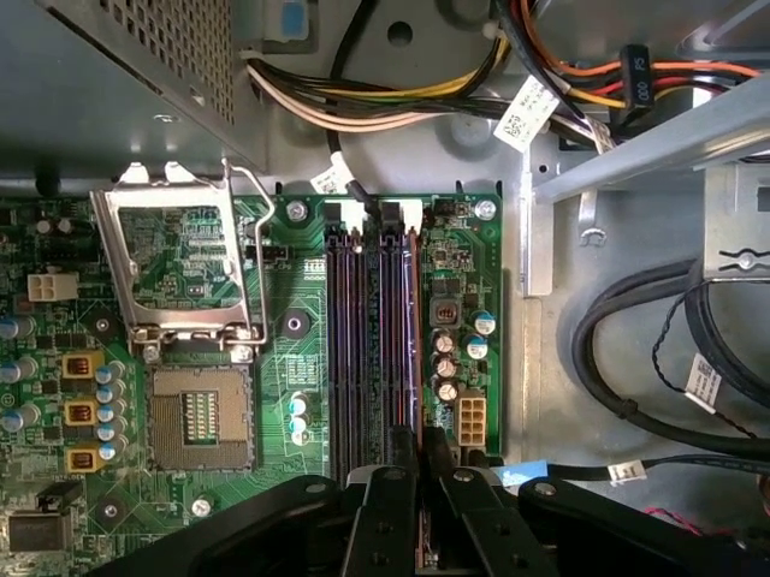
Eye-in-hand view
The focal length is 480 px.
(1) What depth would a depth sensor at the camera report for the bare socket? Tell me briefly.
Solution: The bare socket sits 18.5 cm from the camera.
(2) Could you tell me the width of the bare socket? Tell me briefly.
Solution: The true width of the bare socket is 4.0 cm.
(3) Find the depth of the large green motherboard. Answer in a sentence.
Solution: The distance between the lens and the large green motherboard is 18.5 cm.
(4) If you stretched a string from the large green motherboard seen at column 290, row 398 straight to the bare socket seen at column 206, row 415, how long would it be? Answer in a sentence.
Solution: The 3D distance between the large green motherboard and the bare socket comes to 3.3 cm.
